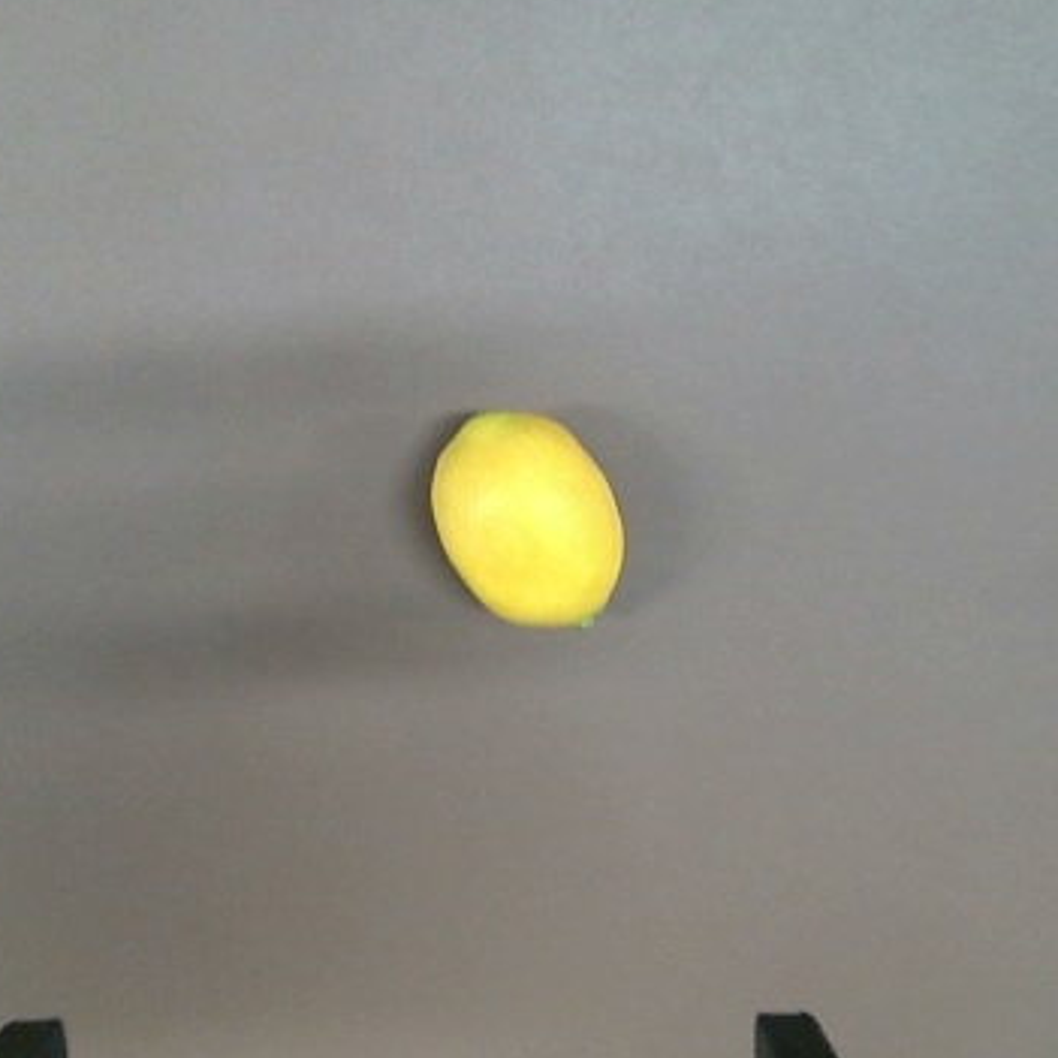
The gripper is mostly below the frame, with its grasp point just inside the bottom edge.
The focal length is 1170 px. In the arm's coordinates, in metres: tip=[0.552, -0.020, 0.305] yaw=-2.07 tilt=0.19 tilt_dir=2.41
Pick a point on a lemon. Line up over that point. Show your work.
Lemon: pixel (522, 498)
Spot straight below the gripper: (486, 553)
Error right in the picture: about 0.013 m
Error up in the picture: about 0.021 m
Picture right, in the arm's axes = (cos(yaw), sin(yaw)) = (cos(-2.07), sin(-2.07)) = (-0.479, -0.878)
Picture up, in the arm's axes = (-sin(yaw), cos(yaw)) = (0.878, -0.479)
Move = error right * picture right + error up * picture up = 0.013 * (-0.479, -0.878) + 0.021 * (0.878, -0.479) = (0.012, -0.021) m
New position = tip + move = (0.552, -0.020) + (0.012, -0.021) = (0.564, -0.041) m
Length of the move = sqrt(0.012^2 + (-0.021)^2) = 0.024 m
Lined up to begin with (within 0.02 m)? 0.024 >= 0.02, so no
